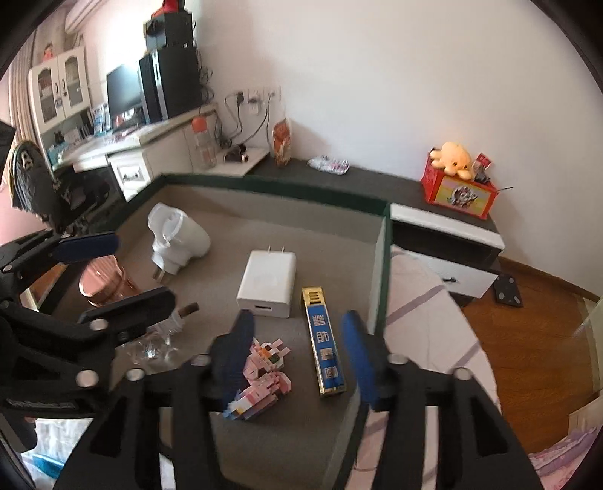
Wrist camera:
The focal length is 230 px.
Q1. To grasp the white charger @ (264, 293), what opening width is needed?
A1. 4.0 centimeters

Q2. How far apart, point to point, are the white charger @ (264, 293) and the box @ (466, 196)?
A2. 100.0 centimeters

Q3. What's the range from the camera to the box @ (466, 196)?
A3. 77.4 centimeters

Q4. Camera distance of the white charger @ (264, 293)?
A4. 16.8 centimeters

